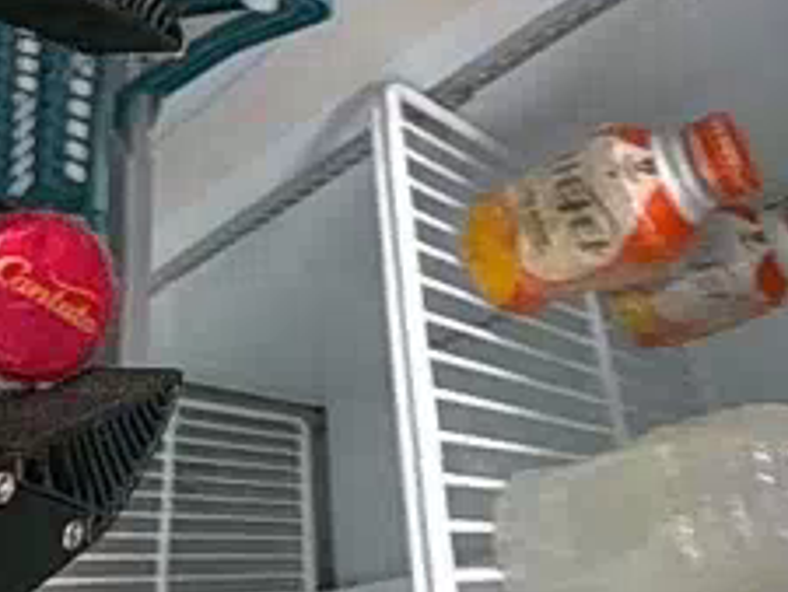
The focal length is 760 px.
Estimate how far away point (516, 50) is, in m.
0.394
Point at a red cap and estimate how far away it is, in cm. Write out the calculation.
Pixel: (712, 134)
Opposite edges: (709, 118), (739, 201)
Apparent size = sqrt((739 - 709)^2 + (201 - 118)^2) = 88 px
Physical size: about 3.7 cm
Depth = focal length * physical size / apparent size = 760 * 3.7 / 88 = 32.0 cm
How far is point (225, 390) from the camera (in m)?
0.793
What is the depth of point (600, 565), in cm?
27.1
